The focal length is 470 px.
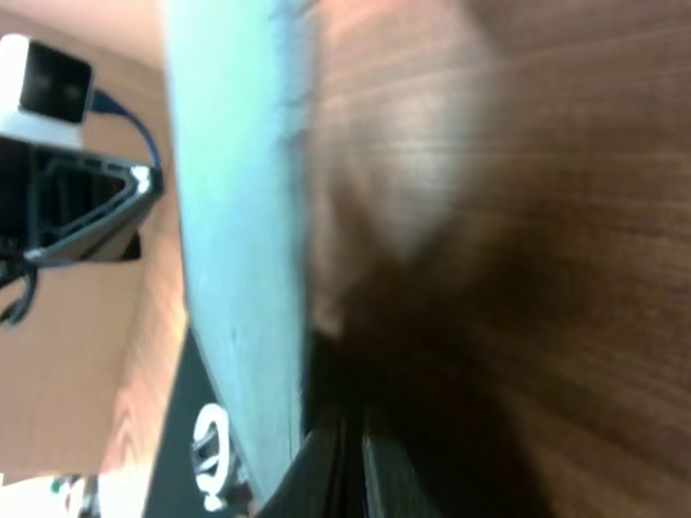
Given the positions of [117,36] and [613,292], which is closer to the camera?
[613,292]

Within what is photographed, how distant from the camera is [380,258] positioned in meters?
0.258

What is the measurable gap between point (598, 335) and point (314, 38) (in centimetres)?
33.8

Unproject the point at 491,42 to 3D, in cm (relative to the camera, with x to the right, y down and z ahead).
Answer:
(6.9, -10.1, 21.6)

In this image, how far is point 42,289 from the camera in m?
0.800

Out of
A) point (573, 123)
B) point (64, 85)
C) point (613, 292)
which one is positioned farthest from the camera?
point (64, 85)

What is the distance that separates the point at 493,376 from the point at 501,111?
0.372ft

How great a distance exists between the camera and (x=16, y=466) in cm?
82.8

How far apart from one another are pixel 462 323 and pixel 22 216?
0.789 feet

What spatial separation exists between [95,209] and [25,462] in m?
0.827

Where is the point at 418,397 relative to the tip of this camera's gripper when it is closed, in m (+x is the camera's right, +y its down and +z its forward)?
(0.032, 0.029, 0.120)

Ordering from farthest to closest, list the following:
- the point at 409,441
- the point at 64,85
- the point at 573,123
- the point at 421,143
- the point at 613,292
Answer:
the point at 64,85, the point at 421,143, the point at 409,441, the point at 573,123, the point at 613,292

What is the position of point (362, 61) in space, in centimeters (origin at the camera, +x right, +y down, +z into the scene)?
(1.2, -13.5, 31.7)

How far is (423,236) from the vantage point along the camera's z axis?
9.13 inches

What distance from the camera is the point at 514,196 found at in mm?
189

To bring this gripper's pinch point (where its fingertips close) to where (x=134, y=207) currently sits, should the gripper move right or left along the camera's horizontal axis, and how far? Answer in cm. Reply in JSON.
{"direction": "left", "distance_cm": 11.3}

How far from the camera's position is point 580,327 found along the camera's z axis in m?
0.156

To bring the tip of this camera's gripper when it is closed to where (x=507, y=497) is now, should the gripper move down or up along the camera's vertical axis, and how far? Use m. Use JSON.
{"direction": "down", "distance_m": 0.052}

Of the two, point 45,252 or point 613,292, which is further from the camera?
point 45,252

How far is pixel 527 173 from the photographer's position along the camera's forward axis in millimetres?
185

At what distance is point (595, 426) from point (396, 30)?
0.245 meters

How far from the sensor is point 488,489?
0.174 metres

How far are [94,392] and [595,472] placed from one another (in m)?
0.931

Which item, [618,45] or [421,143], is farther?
[421,143]

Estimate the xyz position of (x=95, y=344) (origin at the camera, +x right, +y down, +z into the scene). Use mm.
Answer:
(-457, 157, 863)

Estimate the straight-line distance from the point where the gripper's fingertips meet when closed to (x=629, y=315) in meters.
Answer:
0.101

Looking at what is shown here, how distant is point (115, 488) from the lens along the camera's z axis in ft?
2.421
